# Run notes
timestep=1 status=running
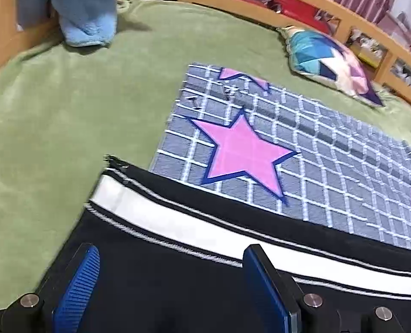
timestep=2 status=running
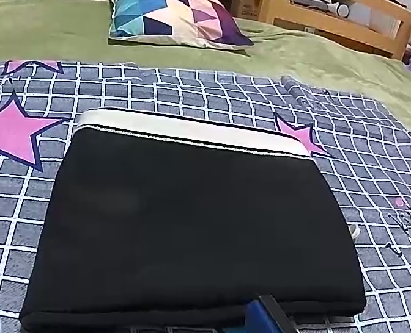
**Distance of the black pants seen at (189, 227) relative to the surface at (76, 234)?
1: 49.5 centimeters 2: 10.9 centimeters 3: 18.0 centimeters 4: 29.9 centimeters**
2

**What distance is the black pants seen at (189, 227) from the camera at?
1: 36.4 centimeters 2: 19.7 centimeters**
1

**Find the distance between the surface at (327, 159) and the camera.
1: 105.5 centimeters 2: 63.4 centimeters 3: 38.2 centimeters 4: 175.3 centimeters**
2

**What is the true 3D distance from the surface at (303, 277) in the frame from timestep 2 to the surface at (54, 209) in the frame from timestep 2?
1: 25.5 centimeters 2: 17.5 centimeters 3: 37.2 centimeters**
1

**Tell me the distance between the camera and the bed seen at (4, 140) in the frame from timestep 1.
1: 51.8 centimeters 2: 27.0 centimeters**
2

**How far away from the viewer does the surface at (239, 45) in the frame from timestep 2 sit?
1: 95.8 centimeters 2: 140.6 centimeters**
1

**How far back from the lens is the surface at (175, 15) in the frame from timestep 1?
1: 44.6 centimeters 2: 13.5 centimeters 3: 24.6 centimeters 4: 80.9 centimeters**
4

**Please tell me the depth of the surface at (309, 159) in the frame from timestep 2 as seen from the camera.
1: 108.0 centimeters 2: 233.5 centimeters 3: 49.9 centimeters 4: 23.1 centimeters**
3

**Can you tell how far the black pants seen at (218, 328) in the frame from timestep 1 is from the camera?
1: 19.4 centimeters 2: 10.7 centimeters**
1

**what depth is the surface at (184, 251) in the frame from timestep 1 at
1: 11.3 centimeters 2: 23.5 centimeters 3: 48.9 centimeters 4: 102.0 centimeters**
2

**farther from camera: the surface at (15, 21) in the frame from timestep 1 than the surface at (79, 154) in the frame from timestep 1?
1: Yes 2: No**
1

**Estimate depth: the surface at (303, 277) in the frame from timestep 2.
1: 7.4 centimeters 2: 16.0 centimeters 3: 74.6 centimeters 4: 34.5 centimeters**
4

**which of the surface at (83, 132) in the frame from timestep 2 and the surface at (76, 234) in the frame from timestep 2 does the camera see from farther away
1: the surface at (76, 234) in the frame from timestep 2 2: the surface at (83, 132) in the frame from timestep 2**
2

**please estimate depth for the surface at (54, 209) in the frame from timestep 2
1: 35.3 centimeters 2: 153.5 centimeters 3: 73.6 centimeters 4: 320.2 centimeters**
1

